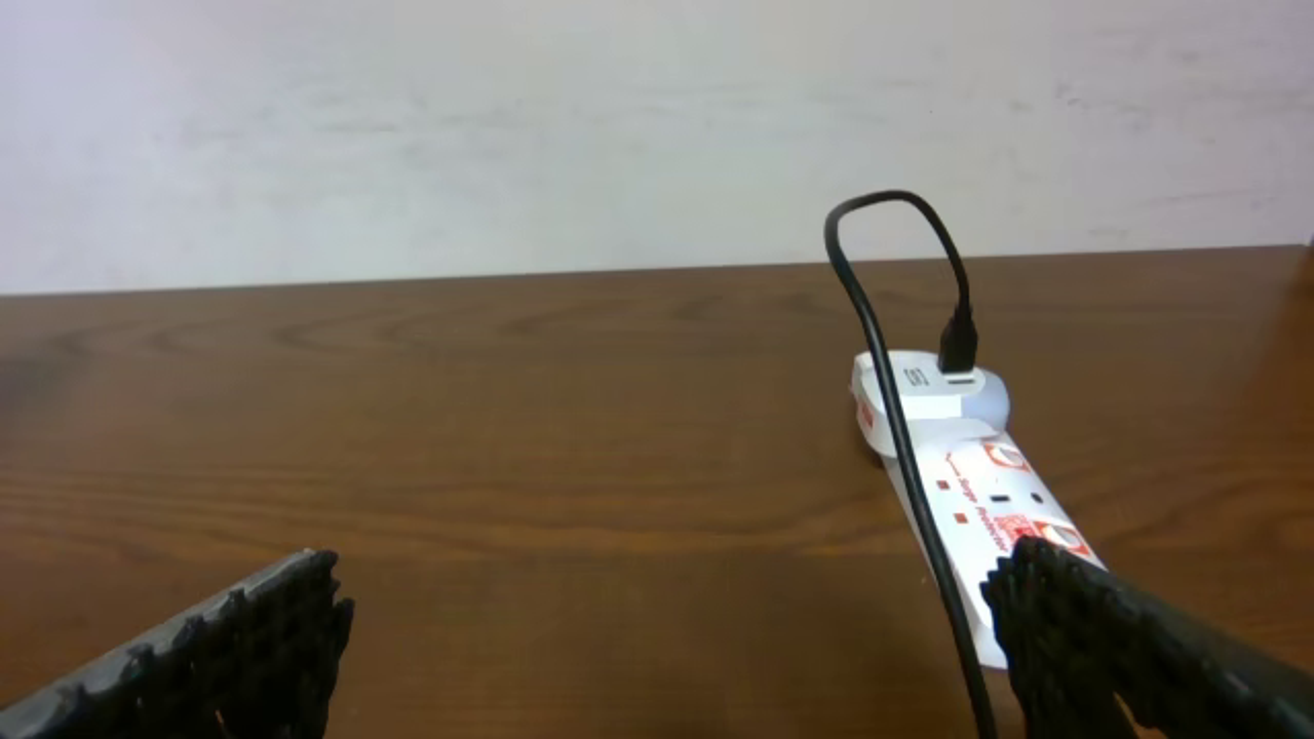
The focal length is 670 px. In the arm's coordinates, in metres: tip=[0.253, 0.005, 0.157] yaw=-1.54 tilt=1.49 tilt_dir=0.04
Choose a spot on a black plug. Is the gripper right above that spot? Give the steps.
Black plug: at (959, 337)
Going straight down, the gripper lands: below the picture
Gap right in the picture ≈ 0.146 m
Gap up in the picture ≈ 0.230 m
Picture right, in the arm's axes = (cos(yaw), sin(yaw)) = (cos(-1.54), sin(-1.54)) = (0.031, -1.000)
Picture up, in the arm's axes = (-sin(yaw), cos(yaw)) = (1.000, 0.031)
Move = gap right × picture right + gap up × picture up = 0.146 × (0.031, -1.000) + 0.230 × (1.000, 0.031) = (0.235, -0.139) m
Target = tip + move = (0.253, 0.005) + (0.235, -0.139) = (0.488, -0.134) m
Length of the move = √(0.235² + (-0.139)²) = 0.273 m
Lined up (within 0.02 m)? 0.273 ≥ 0.02, so no
